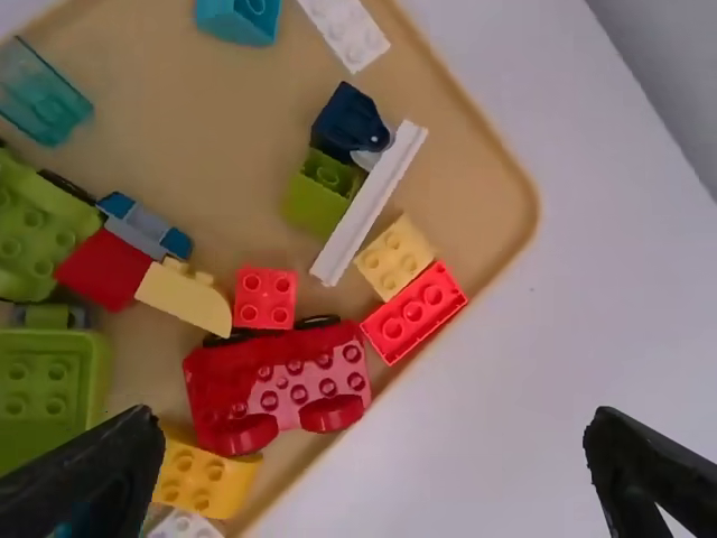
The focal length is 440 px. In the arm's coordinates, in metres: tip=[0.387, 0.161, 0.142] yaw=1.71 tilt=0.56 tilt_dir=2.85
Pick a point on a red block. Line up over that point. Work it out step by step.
Red block: pixel (413, 312)
Spot straight below the gripper: (301, 352)
Error right in the image ≈ 0.068 m
Error up in the image ≈ 0.020 m
Image right, in the arm's axes = (cos(yaw), sin(yaw)) = (cos(1.71), sin(1.71)) = (-0.139, 0.990)
Image up, in the arm's axes = (-sin(yaw), cos(yaw)) = (-0.990, -0.139)
Move = error right × image right + error up × image up = 0.068 × (-0.139, 0.990) + 0.020 × (-0.990, -0.139) = (-0.029, 0.065) m
Target = tip + move = (0.387, 0.161) + (-0.029, 0.065) = (0.358, 0.226) m
Distance to move = √((-0.029)² + 0.065²) = 0.071 m
Lined up before the move (within 0.02 m)? 0.071 ≥ 0.02, so no
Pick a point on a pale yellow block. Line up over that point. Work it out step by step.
Pale yellow block: pixel (396, 257)
Spot straight below the gripper: (301, 352)
Error right in the image ≈ 0.055 m
Error up in the image ≈ 0.052 m
Image right, in the arm's axes = (cos(yaw), sin(yaw)) = (cos(1.71), sin(1.71)) = (-0.139, 0.990)
Image up, in the arm's axes = (-sin(yaw), cos(yaw)) = (-0.990, -0.139)
Move = error right × image right + error up × image up = 0.055 × (-0.139, 0.990) + 0.052 × (-0.990, -0.139) = (-0.059, 0.047) m
Target = tip + move = (0.387, 0.161) + (-0.059, 0.047) = (0.328, 0.208) m
Distance to move = √((-0.059)² + 0.047²) = 0.075 m
Lined up before the move (within 0.02 m)? 0.075 ≥ 0.02, so no
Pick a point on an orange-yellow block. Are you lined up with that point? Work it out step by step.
Orange-yellow block: pixel (203, 478)
Spot straight below the gripper: (301, 352)
Error right in the image ≈ -0.050 m
Error up in the image ≈ -0.066 m
Image right, in the arm's axes = (cos(yaw), sin(yaw)) = (cos(1.71), sin(1.71)) = (-0.139, 0.990)
Image up, in the arm's axes = (-sin(yaw), cos(yaw)) = (-0.990, -0.139)
Move = error right × image right + error up × image up = -0.050 × (-0.139, 0.990) + (-0.066) × (-0.990, -0.139) = (0.072, -0.040) m
Target = tip + move = (0.387, 0.161) + (0.072, -0.040) = (0.459, 0.121) m
Distance to move = √(0.072² + (-0.040)²) = 0.082 m
Lined up (within 0.02 m)? 0.082 ≥ 0.02, so no
